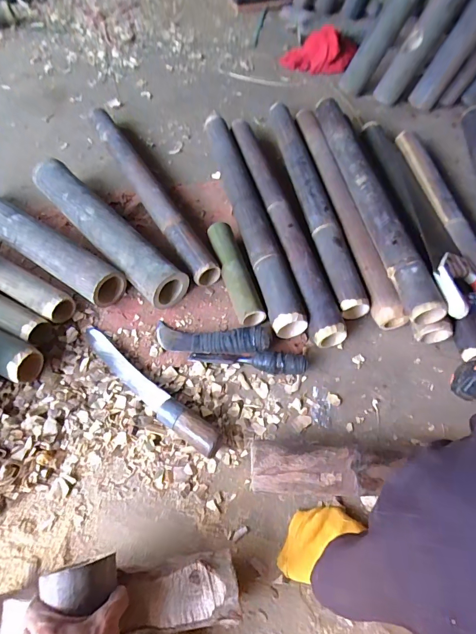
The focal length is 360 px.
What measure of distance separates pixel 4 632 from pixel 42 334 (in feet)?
1.299

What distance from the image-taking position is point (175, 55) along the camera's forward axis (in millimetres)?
1326

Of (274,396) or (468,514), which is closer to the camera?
(468,514)

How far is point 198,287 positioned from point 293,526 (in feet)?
1.382

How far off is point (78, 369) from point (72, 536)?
0.800 feet

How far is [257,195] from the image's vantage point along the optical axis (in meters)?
0.767

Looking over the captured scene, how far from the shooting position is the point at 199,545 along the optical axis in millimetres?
487

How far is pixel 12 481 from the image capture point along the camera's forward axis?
513 mm

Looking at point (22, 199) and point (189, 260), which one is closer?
point (189, 260)

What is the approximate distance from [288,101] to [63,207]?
2.443 ft

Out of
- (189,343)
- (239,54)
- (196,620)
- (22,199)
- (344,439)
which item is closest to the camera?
(196,620)

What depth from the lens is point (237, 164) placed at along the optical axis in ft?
2.685

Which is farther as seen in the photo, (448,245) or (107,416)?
(448,245)

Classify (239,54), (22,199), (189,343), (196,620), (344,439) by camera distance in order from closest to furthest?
(196,620) → (344,439) → (189,343) → (22,199) → (239,54)

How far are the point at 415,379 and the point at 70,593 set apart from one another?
547mm

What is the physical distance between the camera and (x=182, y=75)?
1238 mm

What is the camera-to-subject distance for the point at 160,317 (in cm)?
67.1

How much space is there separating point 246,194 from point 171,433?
1.610 ft

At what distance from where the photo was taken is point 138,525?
50.3 centimetres

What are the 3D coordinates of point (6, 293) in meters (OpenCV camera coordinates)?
(-0.421, -0.042, 0.656)

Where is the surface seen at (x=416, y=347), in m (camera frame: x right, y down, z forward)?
(0.309, 0.053, 0.626)

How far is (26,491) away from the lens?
51.8 centimetres

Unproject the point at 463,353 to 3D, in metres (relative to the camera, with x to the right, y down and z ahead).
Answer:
(0.368, 0.059, 0.591)
